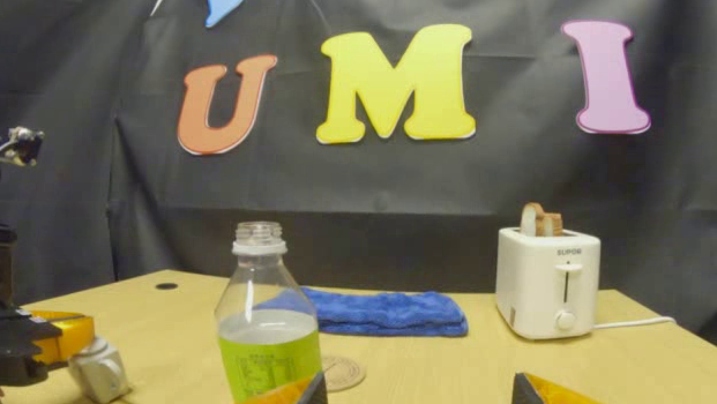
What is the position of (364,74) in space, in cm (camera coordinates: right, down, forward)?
(0.5, -33.5, 83.3)

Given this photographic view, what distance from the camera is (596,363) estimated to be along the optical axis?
13.64 inches

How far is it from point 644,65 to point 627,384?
0.669 metres

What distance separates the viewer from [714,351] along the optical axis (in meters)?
0.297

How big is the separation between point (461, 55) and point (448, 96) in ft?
0.370

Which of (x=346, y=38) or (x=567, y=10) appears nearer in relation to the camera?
(x=567, y=10)

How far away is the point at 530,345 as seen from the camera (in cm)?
42.8

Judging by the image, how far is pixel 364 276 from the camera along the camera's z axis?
2.600 feet

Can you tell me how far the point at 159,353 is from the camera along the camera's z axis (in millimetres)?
409

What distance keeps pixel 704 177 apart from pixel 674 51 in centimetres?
30.8

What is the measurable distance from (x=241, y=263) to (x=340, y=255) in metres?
0.609

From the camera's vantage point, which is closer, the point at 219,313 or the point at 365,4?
the point at 219,313

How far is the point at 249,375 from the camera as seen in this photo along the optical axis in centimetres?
18.0

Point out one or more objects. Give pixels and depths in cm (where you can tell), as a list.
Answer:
- teapot (98, 368)
- bottle (270, 346): 18.1 cm

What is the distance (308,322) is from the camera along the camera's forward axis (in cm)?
19.7

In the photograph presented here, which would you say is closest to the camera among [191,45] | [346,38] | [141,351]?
[141,351]

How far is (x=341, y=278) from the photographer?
81.1 centimetres

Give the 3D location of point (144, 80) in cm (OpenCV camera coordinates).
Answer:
(-75.1, -49.5, 110.3)
